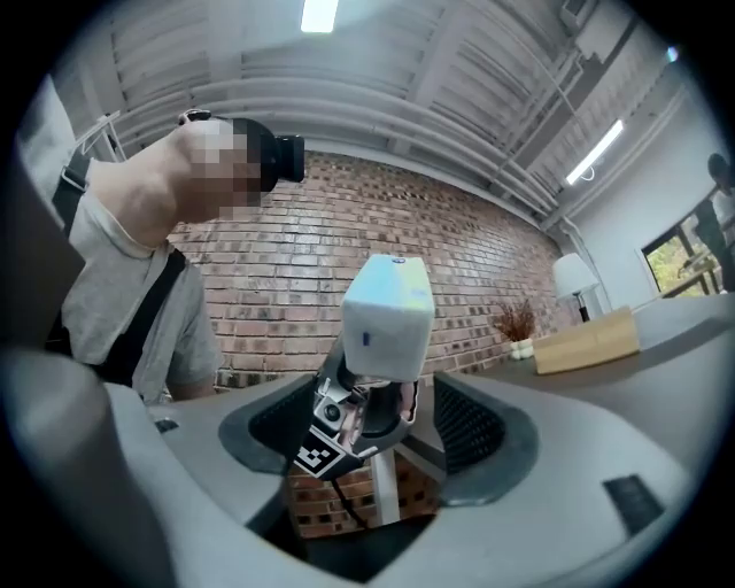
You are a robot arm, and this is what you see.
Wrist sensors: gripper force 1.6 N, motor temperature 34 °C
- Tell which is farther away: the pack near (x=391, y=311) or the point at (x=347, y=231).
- The point at (x=347, y=231).
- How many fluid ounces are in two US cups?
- 16 fluid ounces
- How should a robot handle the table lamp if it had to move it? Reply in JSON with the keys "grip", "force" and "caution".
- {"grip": "hold it by the base or stem, not the shade", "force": "gentle but steady", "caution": "keep it upright and check for a power cord first"}
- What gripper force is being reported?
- The gripper force is 1.6 N.
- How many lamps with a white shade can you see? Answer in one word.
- One
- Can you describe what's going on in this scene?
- A wide fisheye view shows an indoor room with a brick wall and exposed pipes along a pale ceiling. A person in a light T-shirt, wearing a dark device on their head, stands on the left, while a pale, rounded block-like object is in the middle near another gripper-like device. On the right there is a lamp, some dried reddish stems and another person near a window.
